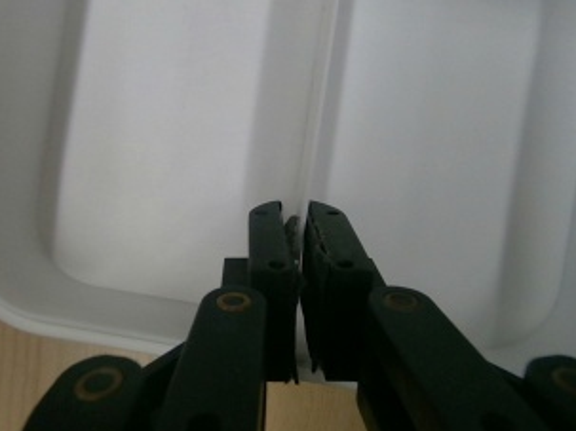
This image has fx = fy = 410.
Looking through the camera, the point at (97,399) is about 2.0in away.
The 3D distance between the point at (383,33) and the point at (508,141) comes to 2.8in.
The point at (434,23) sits 7.1in from the camera.
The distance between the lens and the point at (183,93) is 6.8in.
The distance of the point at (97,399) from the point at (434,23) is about 7.4in.
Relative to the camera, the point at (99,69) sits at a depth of 6.7in.
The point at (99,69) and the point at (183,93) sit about 1.5in from each other.
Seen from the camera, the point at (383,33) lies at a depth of 7.0in.
